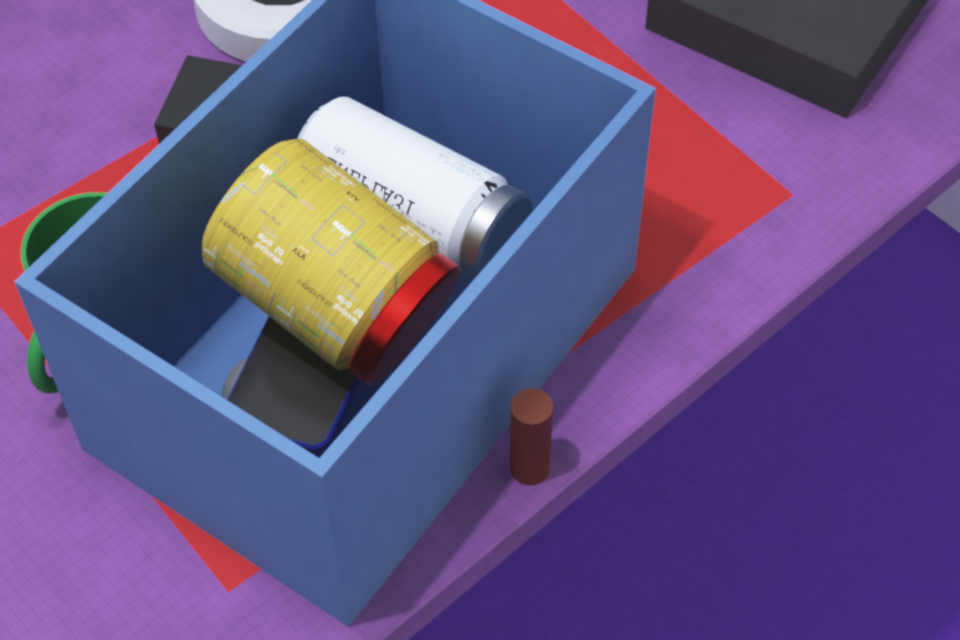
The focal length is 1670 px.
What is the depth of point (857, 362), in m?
2.098
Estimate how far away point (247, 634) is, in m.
0.925
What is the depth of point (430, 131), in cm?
108.0
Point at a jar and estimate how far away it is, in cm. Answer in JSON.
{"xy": [422, 181], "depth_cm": 93.6}
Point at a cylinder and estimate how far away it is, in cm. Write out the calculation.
Position in the image: (530, 436)
Opposite edges: (510, 436), (550, 437)
Span in the image = √((550 - 510)² + (437 - 436)²) = 40 px
True span ≈ 2.2 cm
Depth = focal length · true span / span in the image = 1670 · 2.2 / 40 = 91.9 cm
